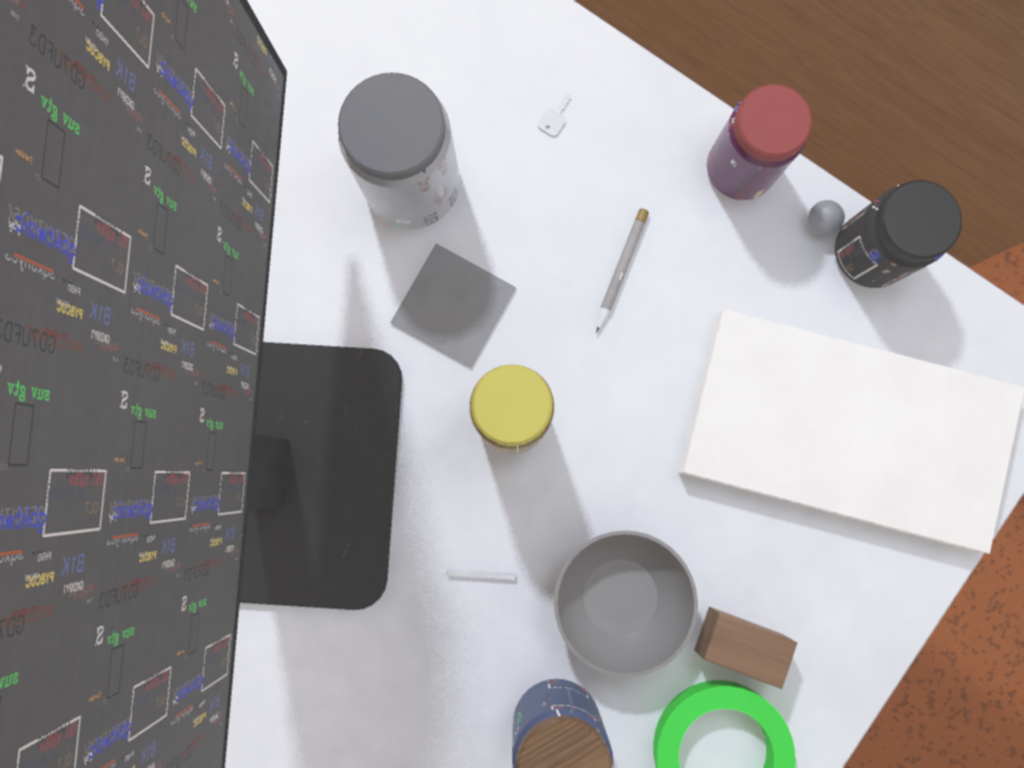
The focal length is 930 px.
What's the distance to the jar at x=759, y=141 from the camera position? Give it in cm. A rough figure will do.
Roughly 70 cm.
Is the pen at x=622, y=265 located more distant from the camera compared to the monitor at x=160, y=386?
Yep.
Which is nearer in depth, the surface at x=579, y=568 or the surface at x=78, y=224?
The surface at x=78, y=224.
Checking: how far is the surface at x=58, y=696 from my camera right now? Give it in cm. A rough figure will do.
Roughly 38 cm.
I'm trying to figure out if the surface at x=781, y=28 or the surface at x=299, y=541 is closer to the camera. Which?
The surface at x=299, y=541.
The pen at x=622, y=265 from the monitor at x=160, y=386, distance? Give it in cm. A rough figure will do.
Roughly 44 cm.
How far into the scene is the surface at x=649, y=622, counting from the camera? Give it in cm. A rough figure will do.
Roughly 77 cm.
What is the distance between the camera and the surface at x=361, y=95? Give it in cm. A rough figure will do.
Roughly 68 cm.
